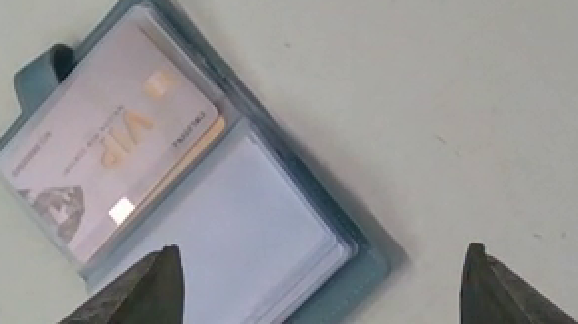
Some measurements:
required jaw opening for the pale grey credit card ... 5.9cm
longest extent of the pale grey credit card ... 8.5cm
